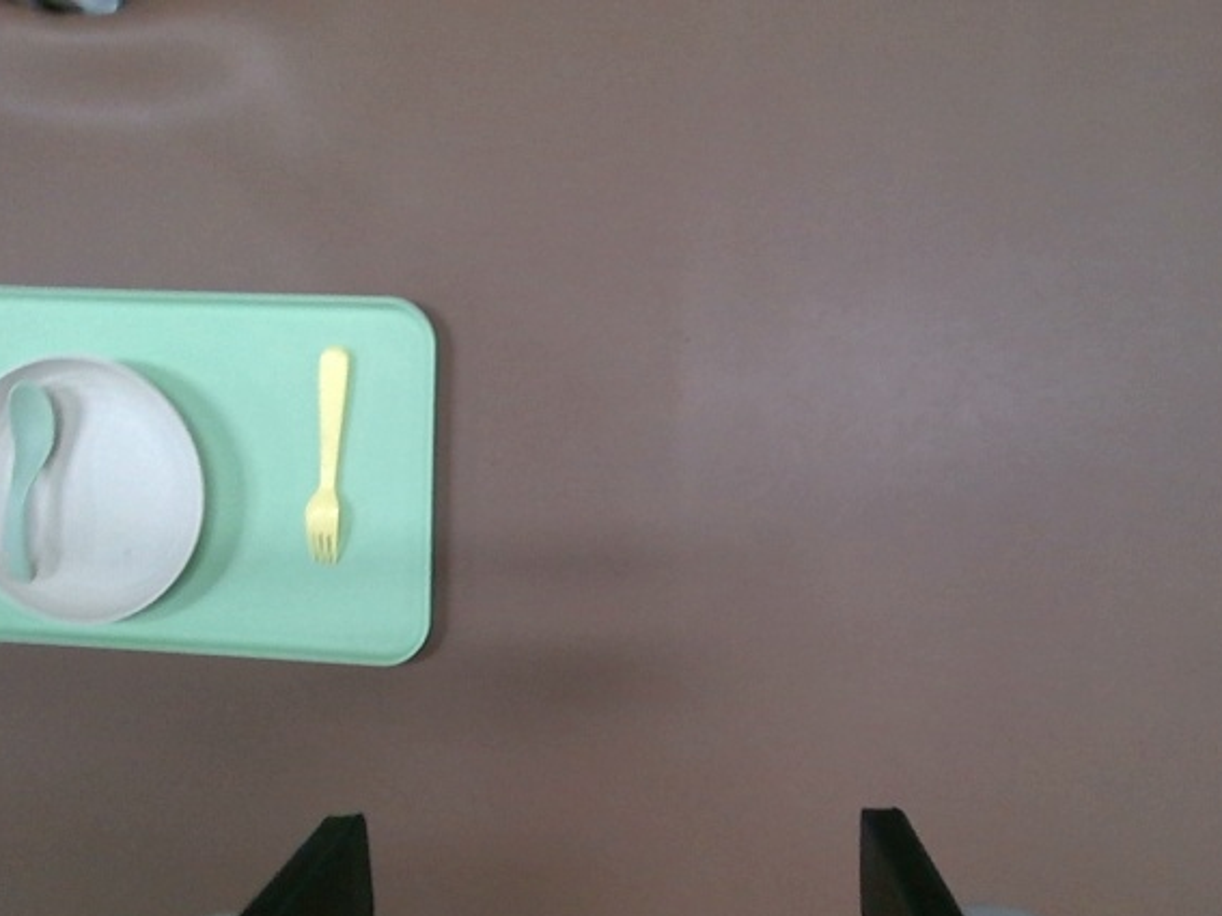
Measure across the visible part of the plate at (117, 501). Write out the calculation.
True size ≈ 19.6 cm
Opposite edges: (90, 358), (90, 623)
Size in the image = 623 − 358 = 265 px
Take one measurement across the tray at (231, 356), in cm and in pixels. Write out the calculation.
True size ≈ 26.8 cm
Opposite edges: (198, 651), (208, 293)
Size in the image = √((208 − 198)² + (651 − 293)²) = 358 px
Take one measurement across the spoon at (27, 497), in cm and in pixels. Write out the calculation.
True size ≈ 14.7 cm
Opposite edges: (24, 581), (33, 385)
Size in the image = √((33 − 24)² + (581 − 385)²) = 196 px
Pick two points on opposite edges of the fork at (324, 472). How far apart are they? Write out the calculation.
True size ≈ 15.5 cm
Opposite edges: (320, 561), (331, 348)
Size in the image = √((331 − 320)² + (561 − 348)²) = 213 px
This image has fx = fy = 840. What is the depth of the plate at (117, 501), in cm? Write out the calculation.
Distance = focal length × true size ÷ size in the image = 840 × 19.6 ÷ 265 = 62.1 cm
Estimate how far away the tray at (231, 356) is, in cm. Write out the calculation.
Distance = focal length × true size ÷ size in the image = 840 × 26.8 ÷ 358 = 62.9 cm
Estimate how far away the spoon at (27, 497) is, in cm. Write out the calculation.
Distance = focal length × true size ÷ size in the image = 840 × 14.7 ÷ 196 = 63.0 cm
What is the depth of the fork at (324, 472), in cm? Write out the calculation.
Distance = focal length × true size ÷ size in the image = 840 × 15.5 ÷ 213 = 61.1 cm
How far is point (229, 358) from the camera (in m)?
0.609
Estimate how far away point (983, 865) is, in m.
0.591
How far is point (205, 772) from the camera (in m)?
0.641
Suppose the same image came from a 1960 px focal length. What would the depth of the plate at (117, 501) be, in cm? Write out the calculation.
Distance = focal length × true size ÷ size in the image = 1960 × 19.6 ÷ 265 = 145.0 cm
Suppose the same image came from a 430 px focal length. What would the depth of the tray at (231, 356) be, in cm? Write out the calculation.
Distance = focal length × true size ÷ size in the image = 430 × 26.8 ÷ 358 = 32.2 cm
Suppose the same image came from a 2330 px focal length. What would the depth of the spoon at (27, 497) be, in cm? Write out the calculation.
Distance = focal length × true size ÷ size in the image = 2330 × 14.7 ÷ 196 = 174.8 cm
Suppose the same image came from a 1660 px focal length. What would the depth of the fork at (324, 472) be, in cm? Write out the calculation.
Distance = focal length × true size ÷ size in the image = 1660 × 15.5 ÷ 213 = 120.8 cm
